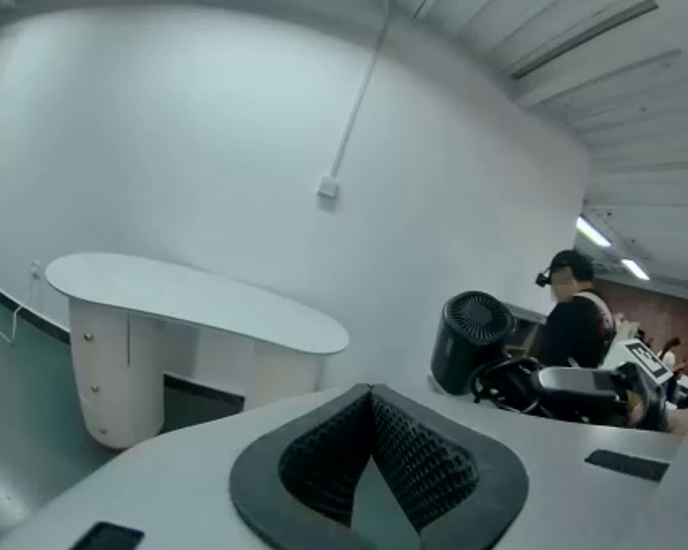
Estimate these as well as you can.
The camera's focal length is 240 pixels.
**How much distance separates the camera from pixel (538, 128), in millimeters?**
Roughly 1343 millimeters.

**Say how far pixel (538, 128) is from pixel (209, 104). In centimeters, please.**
Just about 220.1 centimeters.

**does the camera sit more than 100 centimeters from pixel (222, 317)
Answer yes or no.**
no

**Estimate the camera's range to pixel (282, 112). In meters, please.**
Its depth is about 1.106 meters.

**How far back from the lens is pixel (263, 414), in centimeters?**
About 8.2 centimeters from the camera.

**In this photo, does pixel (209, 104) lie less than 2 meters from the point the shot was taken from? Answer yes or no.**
yes

